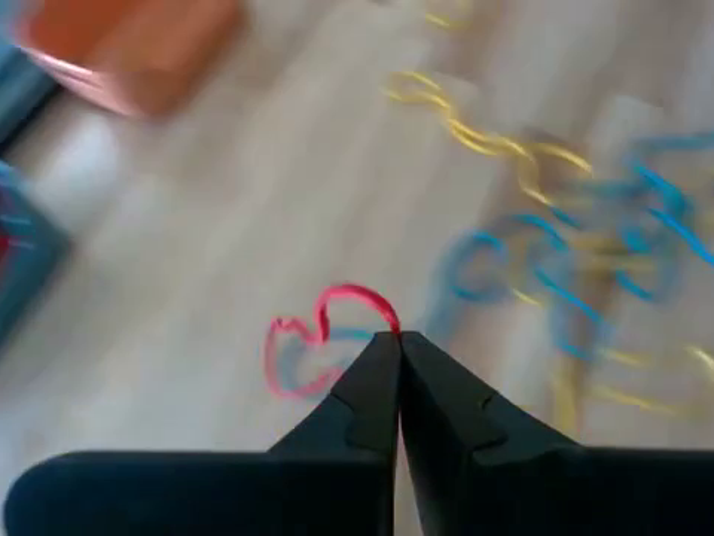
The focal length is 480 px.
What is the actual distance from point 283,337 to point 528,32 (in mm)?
278

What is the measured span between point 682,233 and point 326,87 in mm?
247

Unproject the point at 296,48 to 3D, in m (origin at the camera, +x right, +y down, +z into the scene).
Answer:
(-0.045, -0.164, 0.361)

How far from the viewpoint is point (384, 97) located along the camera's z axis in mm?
336

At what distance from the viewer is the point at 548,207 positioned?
294 millimetres

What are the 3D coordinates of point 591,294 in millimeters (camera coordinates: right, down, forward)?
(132, 15, 271)

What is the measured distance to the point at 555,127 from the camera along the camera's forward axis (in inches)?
12.40

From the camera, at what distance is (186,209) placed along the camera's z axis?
1.032ft

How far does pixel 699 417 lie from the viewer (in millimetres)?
242

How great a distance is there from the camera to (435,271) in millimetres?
284

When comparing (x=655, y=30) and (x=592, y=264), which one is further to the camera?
(x=655, y=30)

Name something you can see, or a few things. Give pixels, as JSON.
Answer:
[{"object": "red rubber band", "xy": [322, 335]}]

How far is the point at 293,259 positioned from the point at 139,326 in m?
0.10

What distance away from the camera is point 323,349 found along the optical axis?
0.27 m

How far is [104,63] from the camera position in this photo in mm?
361

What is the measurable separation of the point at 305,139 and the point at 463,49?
5.23 inches

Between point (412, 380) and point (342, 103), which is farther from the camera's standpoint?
point (342, 103)

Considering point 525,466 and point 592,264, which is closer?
point 525,466
